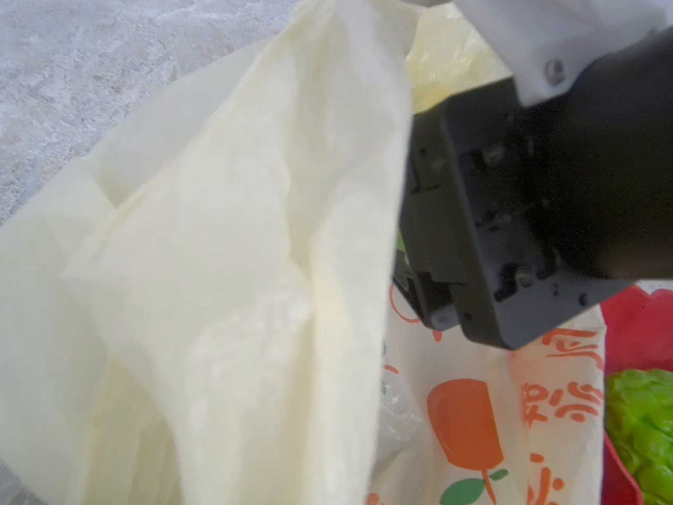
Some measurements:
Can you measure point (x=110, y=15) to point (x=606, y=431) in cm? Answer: 40.8cm.
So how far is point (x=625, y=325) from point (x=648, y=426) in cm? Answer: 11.1cm.
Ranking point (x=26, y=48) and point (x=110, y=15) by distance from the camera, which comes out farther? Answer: Point (x=110, y=15).
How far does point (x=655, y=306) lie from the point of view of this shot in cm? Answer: 31.7cm.
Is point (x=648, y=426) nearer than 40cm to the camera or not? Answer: Yes.
